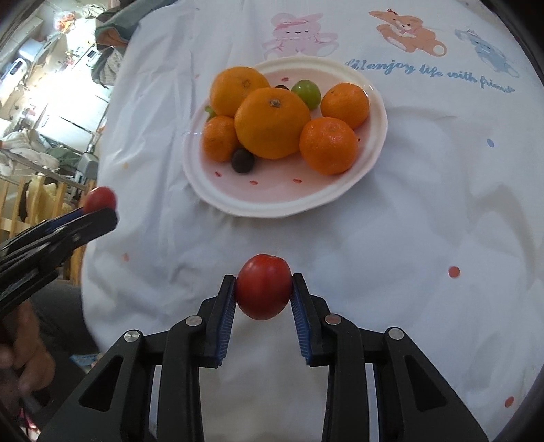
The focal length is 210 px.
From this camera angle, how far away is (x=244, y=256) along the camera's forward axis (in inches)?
6.72

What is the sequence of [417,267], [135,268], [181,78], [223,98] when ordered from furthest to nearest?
1. [181,78]
2. [135,268]
3. [223,98]
4. [417,267]

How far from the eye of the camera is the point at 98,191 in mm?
120

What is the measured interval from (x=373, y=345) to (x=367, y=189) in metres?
0.114

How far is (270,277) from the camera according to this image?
10.1cm

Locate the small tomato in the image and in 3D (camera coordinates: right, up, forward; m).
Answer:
(263, 291), at (-0.004, -0.034, 0.099)

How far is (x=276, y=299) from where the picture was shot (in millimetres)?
102

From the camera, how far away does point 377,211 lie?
0.140 metres

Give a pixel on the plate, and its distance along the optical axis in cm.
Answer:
[272,190], 17.5 cm

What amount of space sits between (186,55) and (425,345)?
49.8 cm

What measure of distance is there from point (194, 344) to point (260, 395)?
104 mm

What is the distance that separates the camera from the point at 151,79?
0.944ft

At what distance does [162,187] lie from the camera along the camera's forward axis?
8.12 inches

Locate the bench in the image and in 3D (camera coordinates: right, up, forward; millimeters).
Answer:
[427, 222], at (114, 0, 125)

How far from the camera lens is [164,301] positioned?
17.8cm

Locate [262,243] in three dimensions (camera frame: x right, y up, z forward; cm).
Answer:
(-0.7, -1.8, 16.8)

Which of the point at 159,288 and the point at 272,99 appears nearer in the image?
the point at 272,99

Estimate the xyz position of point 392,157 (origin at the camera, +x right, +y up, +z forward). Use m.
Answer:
(0.096, 0.051, 0.144)

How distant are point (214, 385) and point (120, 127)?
400 millimetres

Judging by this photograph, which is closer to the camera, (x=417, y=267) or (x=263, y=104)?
(x=417, y=267)
